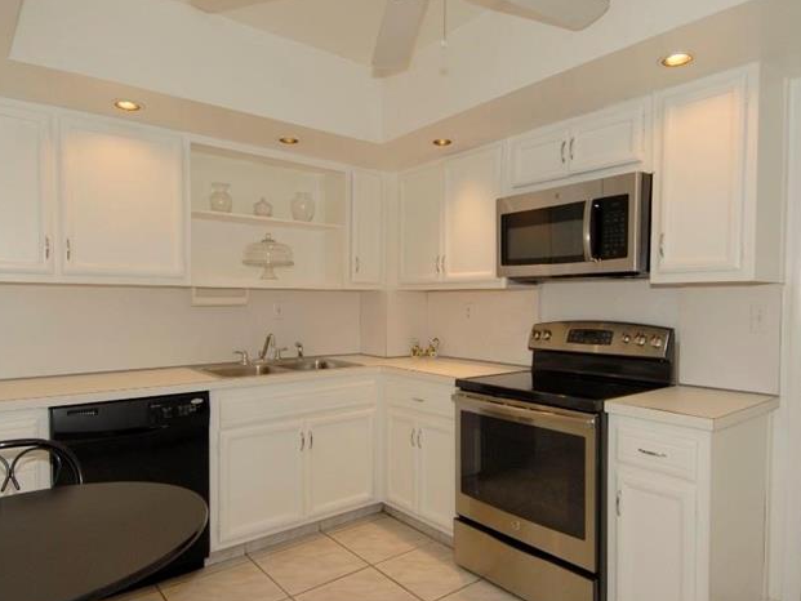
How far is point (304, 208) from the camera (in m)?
3.114
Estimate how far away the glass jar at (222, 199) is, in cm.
290.9
